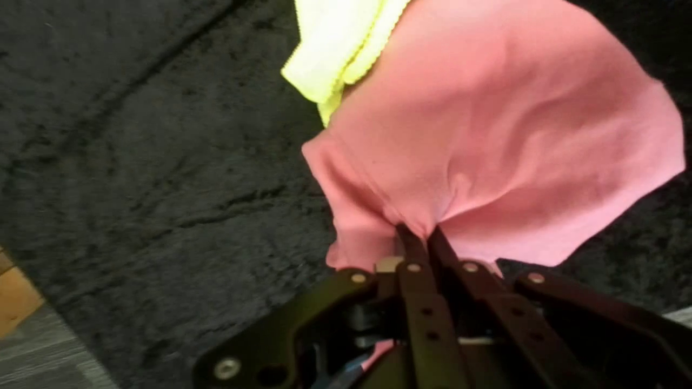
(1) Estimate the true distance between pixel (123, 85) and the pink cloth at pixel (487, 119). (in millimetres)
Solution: 256 mm
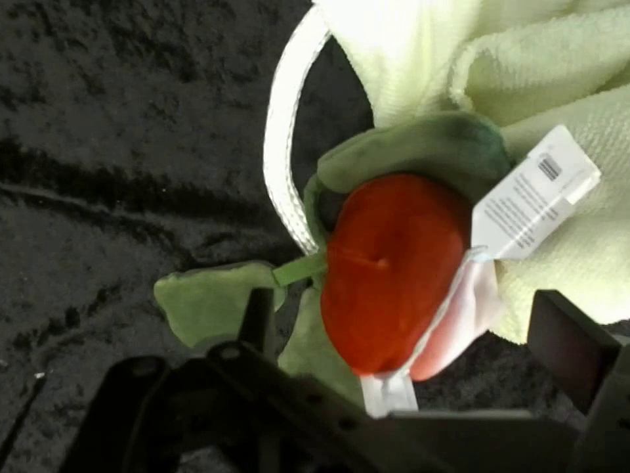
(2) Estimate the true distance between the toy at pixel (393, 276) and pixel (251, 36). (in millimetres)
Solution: 131 mm
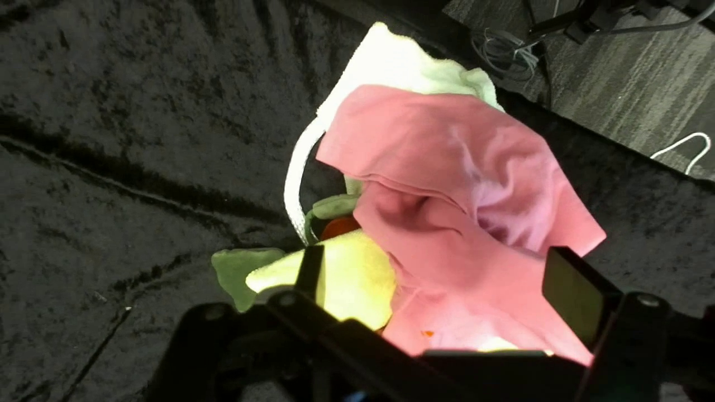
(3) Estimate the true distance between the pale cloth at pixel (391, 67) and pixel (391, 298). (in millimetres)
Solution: 186 mm
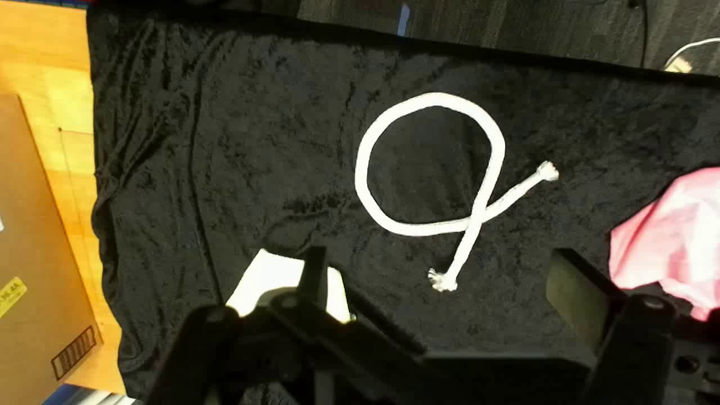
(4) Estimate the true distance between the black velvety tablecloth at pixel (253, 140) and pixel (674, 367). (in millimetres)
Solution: 453 mm
